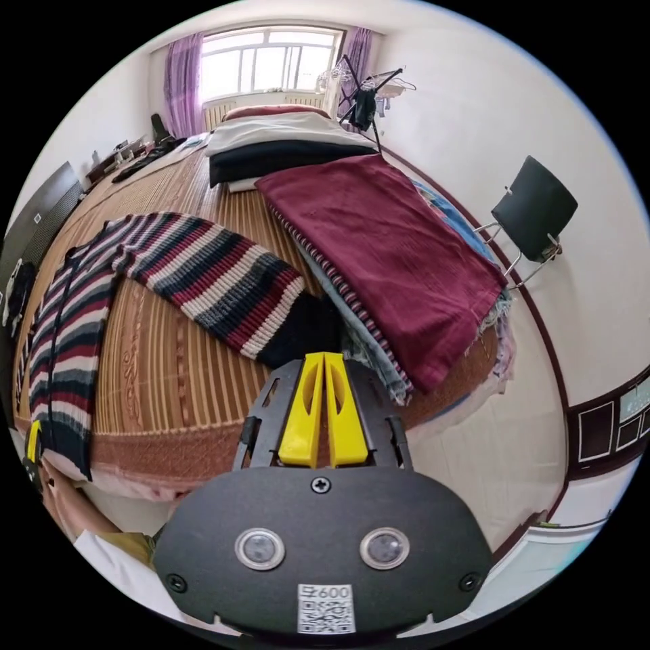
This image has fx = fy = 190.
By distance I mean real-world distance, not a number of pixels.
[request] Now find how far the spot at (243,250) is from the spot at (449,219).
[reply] About 19.4 inches
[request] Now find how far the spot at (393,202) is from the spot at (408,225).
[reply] About 2.4 inches
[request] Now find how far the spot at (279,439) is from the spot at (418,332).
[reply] About 7.4 inches
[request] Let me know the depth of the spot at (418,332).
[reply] About 7.9 inches
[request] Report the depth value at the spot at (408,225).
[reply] About 11.1 inches
